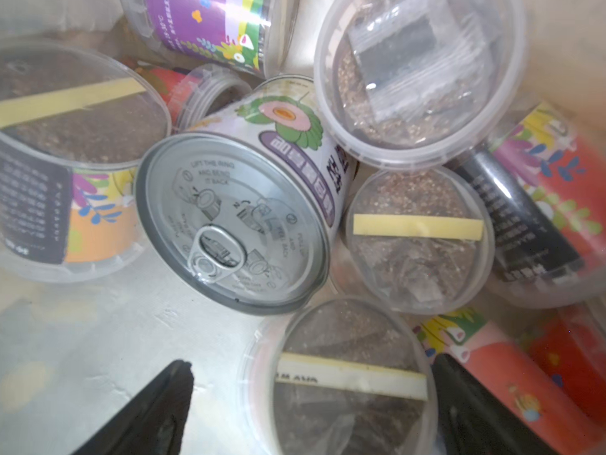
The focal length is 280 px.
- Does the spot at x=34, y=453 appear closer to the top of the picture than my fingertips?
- No.
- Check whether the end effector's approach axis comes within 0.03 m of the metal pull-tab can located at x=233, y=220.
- no
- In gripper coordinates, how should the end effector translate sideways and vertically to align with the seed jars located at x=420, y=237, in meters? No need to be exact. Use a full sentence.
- To line the gripper up with the seed jars located at x=420, y=237 in its own frame, it should move 0.04 m to the right and 0.03 m up.
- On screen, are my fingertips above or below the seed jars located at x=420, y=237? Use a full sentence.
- The fingertips appear below the seed jars located at x=420, y=237 in the 2D image.
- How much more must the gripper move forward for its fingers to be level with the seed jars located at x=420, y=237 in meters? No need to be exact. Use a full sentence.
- The forward distance from the fingertips along the approach axis to the seed jars located at x=420, y=237 is 0.04 m.
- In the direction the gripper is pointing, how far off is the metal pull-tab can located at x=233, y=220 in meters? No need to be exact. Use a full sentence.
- For the fingertips to be even with the metal pull-tab can located at x=233, y=220, the arm must advance 0.04 m.
